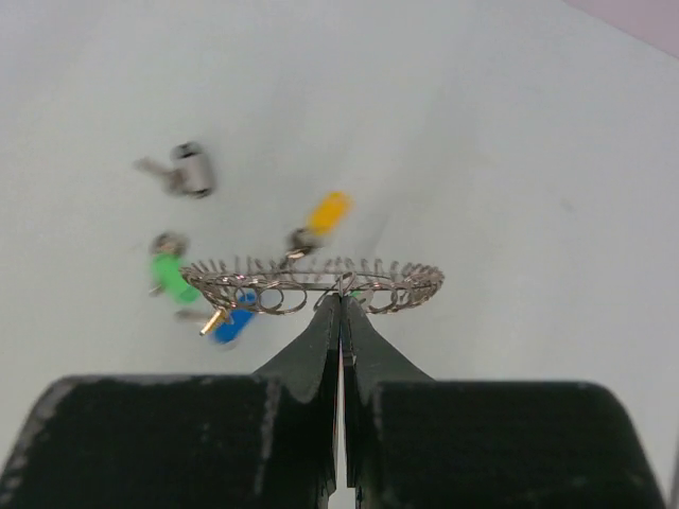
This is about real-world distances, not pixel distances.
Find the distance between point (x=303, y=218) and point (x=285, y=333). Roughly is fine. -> They're about 10cm apart.
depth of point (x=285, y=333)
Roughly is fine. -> Estimated at 35cm.
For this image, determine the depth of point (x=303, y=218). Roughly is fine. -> 38cm.
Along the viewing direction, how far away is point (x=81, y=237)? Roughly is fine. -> Looks like 35cm.
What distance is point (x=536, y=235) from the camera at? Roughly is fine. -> It's 41cm away.
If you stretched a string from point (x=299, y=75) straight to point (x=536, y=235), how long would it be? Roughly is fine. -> roughly 28cm
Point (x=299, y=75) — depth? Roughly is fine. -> Its depth is about 40cm.
